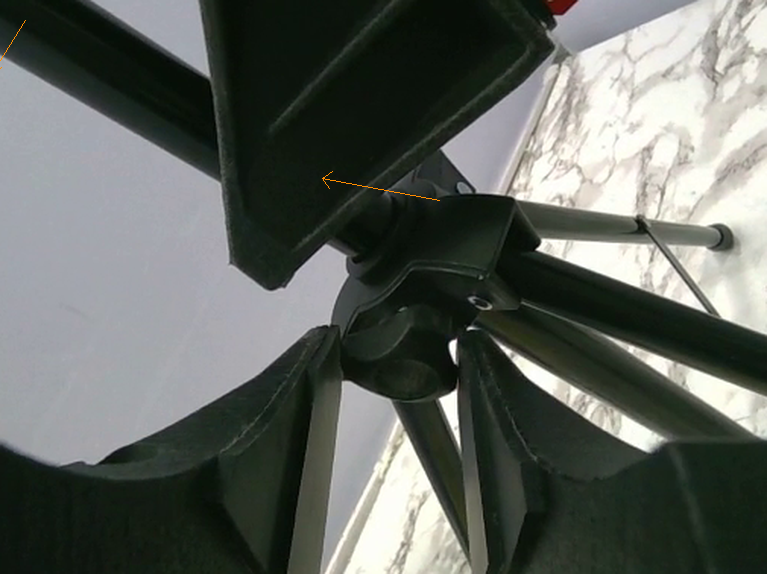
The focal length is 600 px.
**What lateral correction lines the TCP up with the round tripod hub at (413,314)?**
0.004 m to the right.

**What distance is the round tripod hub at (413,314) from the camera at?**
Around 0.133 m.

